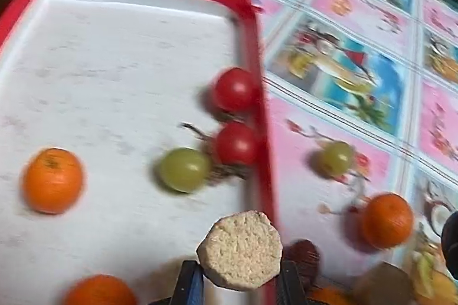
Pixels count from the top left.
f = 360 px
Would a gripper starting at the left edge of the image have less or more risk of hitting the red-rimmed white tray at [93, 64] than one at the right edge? more
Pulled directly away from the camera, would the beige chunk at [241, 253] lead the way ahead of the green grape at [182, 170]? no
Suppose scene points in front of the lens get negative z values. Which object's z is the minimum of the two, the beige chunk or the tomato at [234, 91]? the tomato
